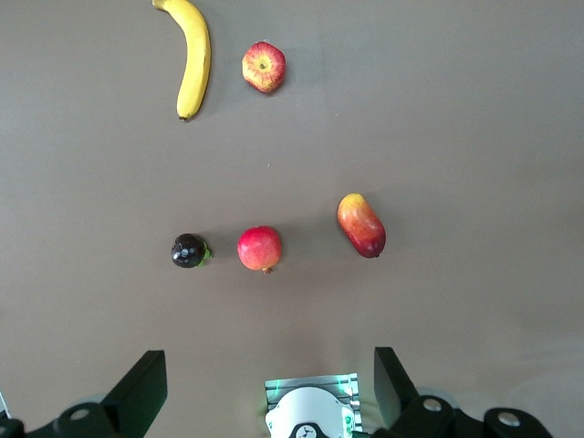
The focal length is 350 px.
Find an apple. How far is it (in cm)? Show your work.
Position in the image: (265, 59)
Edges: (246, 53), (283, 80)
Size in the image = √((283 - 246)² + (80 - 53)²) = 46 px
True size ≈ 6.9 cm
Depth = focal length · true size / size in the image = 350 · 6.9 / 46 = 52.5 cm
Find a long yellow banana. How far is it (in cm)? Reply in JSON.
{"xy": [185, 14], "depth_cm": 55.6}
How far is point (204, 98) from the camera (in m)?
0.606
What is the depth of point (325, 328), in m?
0.719
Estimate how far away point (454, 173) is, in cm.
62.6
